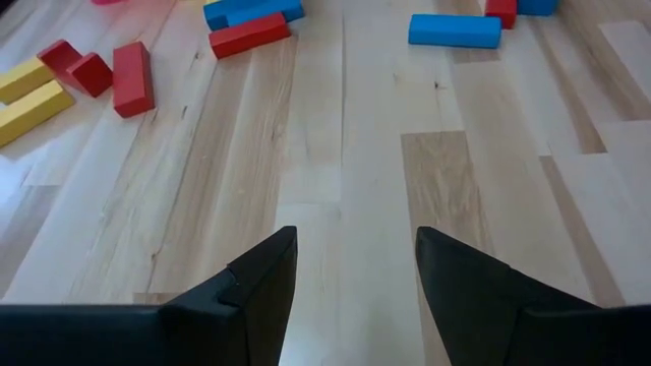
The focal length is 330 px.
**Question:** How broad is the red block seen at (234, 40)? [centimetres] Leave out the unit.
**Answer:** 2.5

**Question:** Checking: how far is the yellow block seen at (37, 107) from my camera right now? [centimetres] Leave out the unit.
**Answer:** 28.9

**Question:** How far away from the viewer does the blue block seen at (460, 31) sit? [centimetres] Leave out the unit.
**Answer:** 27.6

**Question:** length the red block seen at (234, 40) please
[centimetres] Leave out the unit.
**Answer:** 7.3

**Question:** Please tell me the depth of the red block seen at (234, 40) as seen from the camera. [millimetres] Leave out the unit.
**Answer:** 310

